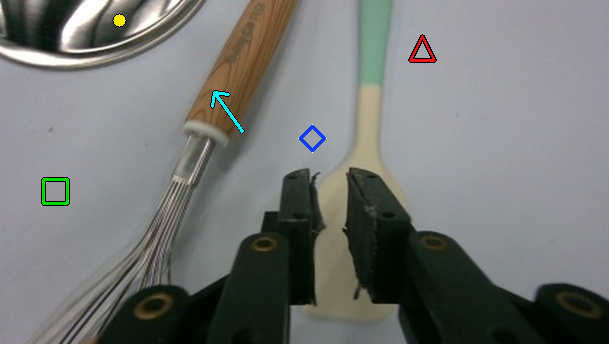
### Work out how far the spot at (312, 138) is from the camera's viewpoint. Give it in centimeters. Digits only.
14.7

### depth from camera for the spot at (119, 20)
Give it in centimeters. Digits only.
16.3

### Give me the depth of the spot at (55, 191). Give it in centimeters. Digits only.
14.0

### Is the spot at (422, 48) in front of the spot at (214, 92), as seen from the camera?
no

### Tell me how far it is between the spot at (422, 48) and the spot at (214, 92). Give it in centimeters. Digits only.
10.9

